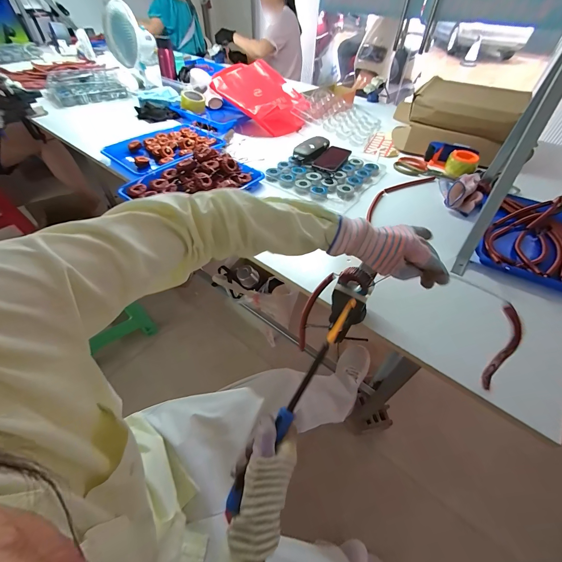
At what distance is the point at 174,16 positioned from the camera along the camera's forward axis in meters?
2.005

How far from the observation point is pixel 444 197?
29.40 inches

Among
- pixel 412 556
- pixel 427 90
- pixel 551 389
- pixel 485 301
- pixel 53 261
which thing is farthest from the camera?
pixel 427 90

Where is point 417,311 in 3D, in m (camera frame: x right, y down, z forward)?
(0.320, 0.071, 0.631)

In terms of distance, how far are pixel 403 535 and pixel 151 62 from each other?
6.804ft

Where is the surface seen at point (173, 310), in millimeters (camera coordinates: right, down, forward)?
(-532, 148, 1329)

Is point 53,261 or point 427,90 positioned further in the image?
point 427,90

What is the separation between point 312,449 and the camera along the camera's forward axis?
1037mm

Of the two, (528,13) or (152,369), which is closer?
(152,369)

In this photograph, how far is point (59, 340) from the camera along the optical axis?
0.676 feet

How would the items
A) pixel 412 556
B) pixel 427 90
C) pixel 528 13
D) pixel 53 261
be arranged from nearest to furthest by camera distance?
pixel 53 261
pixel 412 556
pixel 427 90
pixel 528 13

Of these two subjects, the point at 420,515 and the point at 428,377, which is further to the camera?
the point at 428,377

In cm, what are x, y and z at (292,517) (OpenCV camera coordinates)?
(4.0, 85.1, 97.0)

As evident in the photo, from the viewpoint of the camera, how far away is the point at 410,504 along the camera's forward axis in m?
0.875

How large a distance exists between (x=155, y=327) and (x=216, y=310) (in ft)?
0.945

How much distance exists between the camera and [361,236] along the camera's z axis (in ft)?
1.153

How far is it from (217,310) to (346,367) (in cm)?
68.0

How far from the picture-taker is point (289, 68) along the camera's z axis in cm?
172.6

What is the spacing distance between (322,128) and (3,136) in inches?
49.91

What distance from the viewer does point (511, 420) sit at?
391 millimetres

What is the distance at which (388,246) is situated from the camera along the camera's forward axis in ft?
1.147

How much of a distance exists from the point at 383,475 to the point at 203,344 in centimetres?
87.2

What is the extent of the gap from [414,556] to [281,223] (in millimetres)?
1029
